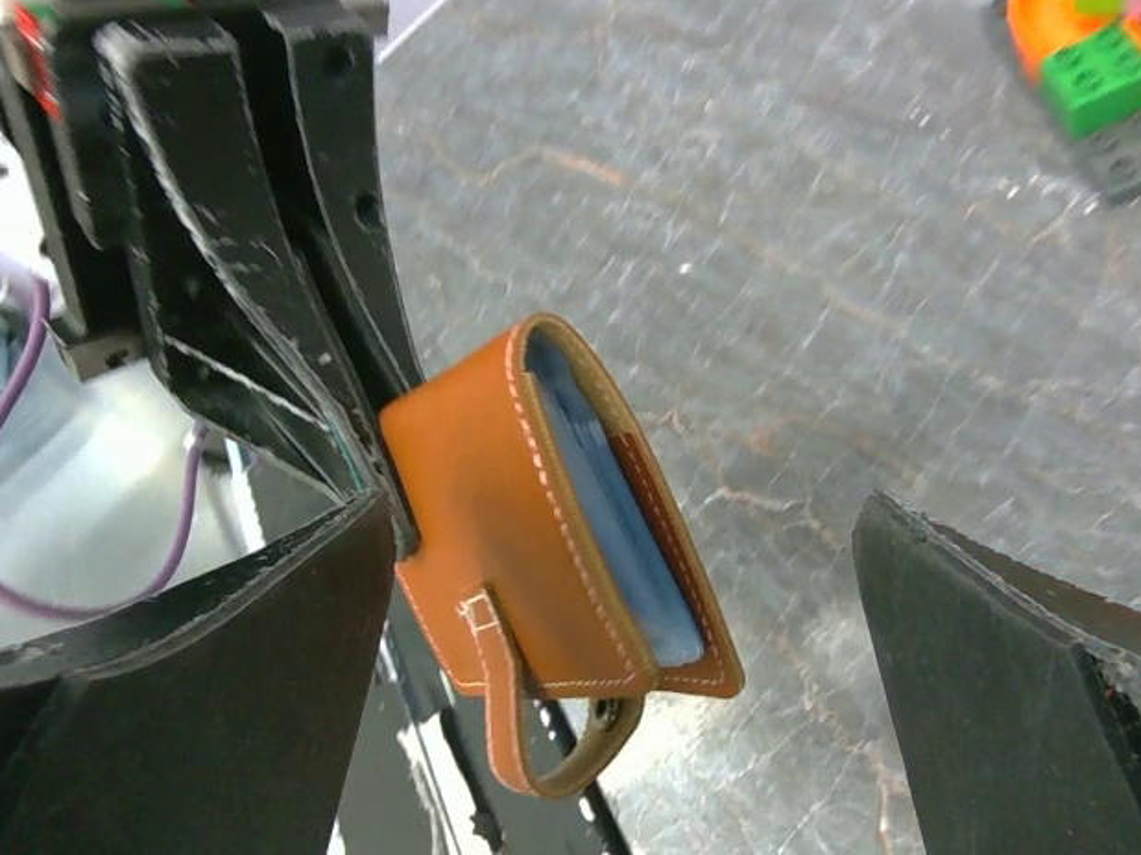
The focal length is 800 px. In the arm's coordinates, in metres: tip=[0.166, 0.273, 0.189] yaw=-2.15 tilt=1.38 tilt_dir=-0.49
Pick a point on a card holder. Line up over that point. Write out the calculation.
Card holder: pixel (556, 586)
Where the gripper would land: (622, 504)
Offset right in the picture ≈ -0.011 m
Offset up in the picture ≈ -0.016 m
Picture right, in the arm's axes = (cos(yaw), sin(yaw)) = (cos(-2.15), sin(-2.15)) = (-0.547, -0.837)
Picture up, in the arm's axes = (-sin(yaw), cos(yaw)) = (0.837, -0.547)
Move = offset right * picture right + offset up * picture up = -0.011 * (-0.547, -0.837) + (-0.016) * (0.837, -0.547) = (-0.007, 0.018) m
New position = tip + move = (0.166, 0.273) + (-0.007, 0.018) = (0.159, 0.291) m
Length of the move = sqrt((-0.007)^2 + 0.018^2) = 0.019 m
Lined up to begin with (within 0.02 m)? 0.019 < 0.02, so yes
